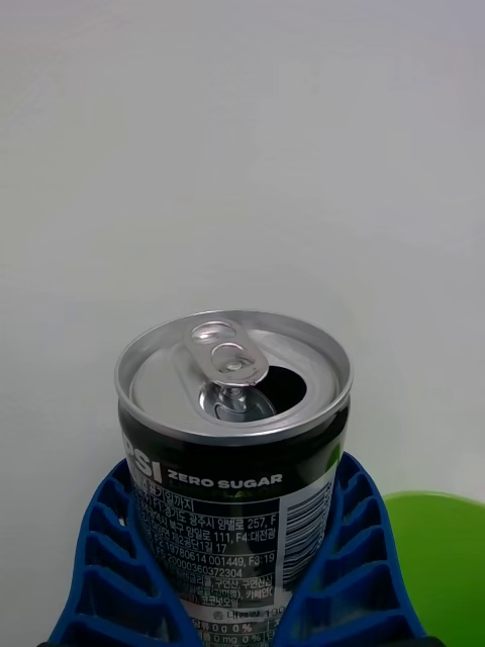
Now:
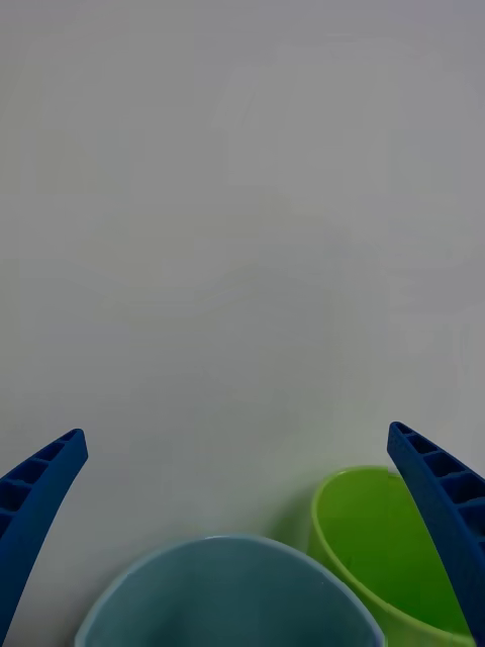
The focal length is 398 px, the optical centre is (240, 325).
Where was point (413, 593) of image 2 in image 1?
[470, 629]
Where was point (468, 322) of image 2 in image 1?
out of view
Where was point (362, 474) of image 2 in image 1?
[398, 499]
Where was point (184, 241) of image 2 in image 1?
[160, 282]
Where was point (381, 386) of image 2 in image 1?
[412, 401]
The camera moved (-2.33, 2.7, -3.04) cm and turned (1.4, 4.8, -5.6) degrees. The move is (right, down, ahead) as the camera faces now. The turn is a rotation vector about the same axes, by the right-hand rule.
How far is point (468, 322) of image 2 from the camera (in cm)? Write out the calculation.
In image 1: out of view, so can't triangulate
Depth ≈ 44.5 cm
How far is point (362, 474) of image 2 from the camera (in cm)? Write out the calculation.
In image 1: (398, 499)
Lens distortion: small
Corrected for the turn = (398, 499) rotated by (-1.4, -4.8, 5.6) degrees = (344, 519)
Disparity in y = 519 - 474 = 45 px
Pixels from centre = 519 - 325 = 194 px
Depth = (focal length · move down - pixels from centre · move ahead) / disparity = (398 · 2.7 - 194 · (-3.04)) / 45 = (1074.6 - (-589.76)) / 45 = 1664.36 / 45 = 37.0 cm
